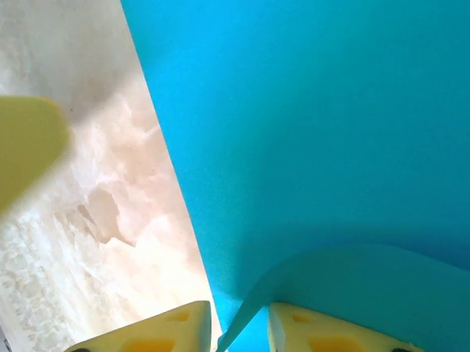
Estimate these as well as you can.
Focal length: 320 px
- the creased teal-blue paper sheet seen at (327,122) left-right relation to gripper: right
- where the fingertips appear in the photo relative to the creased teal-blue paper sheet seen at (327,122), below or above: below
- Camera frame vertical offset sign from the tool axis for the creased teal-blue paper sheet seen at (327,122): up
